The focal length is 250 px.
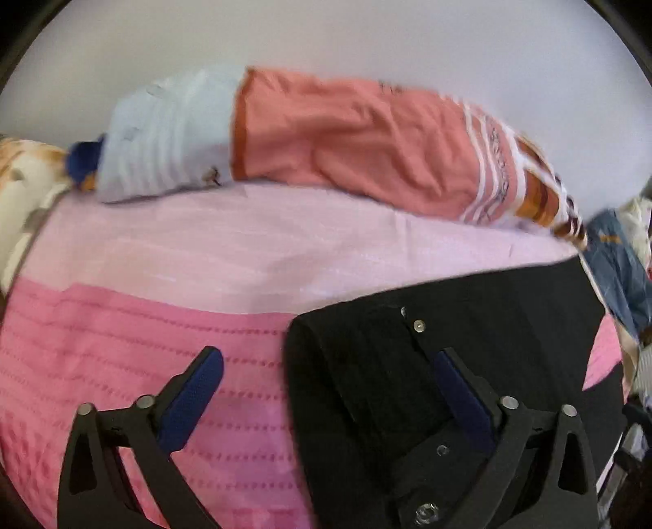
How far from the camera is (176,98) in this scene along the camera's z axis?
0.537 ft

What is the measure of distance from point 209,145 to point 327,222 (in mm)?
126

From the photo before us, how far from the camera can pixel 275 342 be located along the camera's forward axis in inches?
6.13

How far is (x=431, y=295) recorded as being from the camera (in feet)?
0.659

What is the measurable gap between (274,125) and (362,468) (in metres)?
0.263

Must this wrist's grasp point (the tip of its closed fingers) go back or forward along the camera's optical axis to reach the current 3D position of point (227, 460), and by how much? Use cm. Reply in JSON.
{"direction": "back", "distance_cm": 2.1}

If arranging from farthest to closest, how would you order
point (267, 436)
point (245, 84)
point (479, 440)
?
1. point (245, 84)
2. point (267, 436)
3. point (479, 440)

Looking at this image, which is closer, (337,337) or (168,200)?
(337,337)

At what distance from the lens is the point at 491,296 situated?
21.9 centimetres

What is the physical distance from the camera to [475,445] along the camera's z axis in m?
0.062

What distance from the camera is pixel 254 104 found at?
18.7cm

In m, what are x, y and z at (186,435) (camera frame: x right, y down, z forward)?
(-0.051, 0.057, 0.066)

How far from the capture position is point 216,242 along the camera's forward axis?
0.612 feet

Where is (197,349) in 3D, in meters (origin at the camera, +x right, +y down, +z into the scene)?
(-0.083, 0.047, 0.140)

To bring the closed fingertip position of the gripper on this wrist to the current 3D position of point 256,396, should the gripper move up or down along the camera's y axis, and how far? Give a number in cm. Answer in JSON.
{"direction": "down", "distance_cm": 3.9}

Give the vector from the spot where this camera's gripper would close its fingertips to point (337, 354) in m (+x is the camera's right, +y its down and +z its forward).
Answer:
(0.007, 0.014, 0.017)

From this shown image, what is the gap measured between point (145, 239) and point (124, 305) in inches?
2.38

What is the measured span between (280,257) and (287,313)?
0.161ft

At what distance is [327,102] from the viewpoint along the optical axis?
7.73 inches

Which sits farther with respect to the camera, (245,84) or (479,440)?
(245,84)

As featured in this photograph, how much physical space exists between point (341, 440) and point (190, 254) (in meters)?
0.169

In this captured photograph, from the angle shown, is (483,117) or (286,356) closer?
(286,356)

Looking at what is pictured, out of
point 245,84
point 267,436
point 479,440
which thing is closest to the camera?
point 479,440

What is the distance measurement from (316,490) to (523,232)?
0.482 m

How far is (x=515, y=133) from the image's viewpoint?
25.7 cm

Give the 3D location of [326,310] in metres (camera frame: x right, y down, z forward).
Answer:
(0.000, 0.023, 0.166)

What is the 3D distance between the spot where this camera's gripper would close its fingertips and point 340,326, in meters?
0.030
